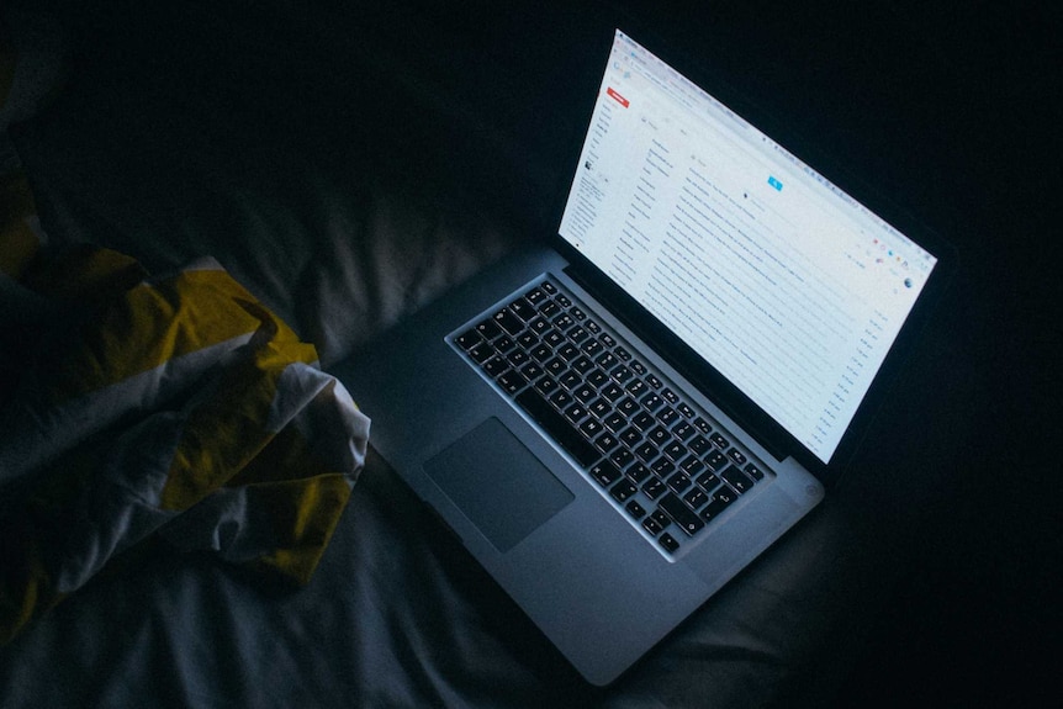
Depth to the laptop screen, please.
1.14 meters.
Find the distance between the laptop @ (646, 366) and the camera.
1.25 meters.
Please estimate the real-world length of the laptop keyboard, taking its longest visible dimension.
0.25 meters.
